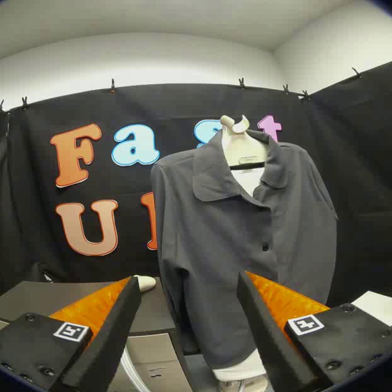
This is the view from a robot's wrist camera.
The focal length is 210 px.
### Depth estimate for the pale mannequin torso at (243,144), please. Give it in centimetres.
49.5 cm

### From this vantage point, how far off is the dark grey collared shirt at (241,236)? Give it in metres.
0.439 m

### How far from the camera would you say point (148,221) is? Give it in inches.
41.2 in

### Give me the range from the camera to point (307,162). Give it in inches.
19.8 in

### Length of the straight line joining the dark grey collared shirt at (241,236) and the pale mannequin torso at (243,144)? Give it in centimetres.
25.5 cm

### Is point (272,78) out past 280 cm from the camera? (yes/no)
No

